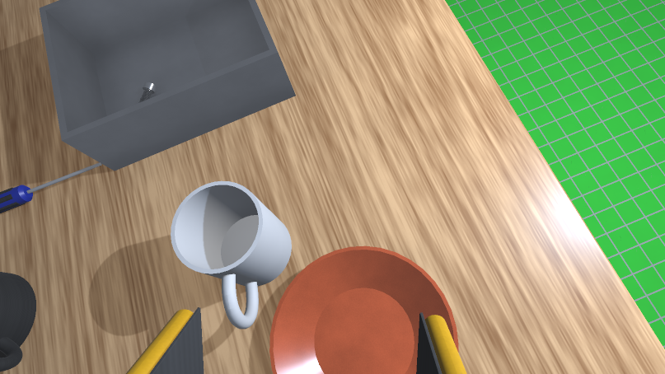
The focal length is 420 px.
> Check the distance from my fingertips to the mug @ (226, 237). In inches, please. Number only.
11.6
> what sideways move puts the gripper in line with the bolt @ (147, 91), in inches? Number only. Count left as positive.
8.1
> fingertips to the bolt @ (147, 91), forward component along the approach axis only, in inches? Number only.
13.7
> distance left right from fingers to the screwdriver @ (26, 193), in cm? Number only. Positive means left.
31.2
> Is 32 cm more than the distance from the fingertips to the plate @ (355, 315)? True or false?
True
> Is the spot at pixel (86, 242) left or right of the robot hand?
left
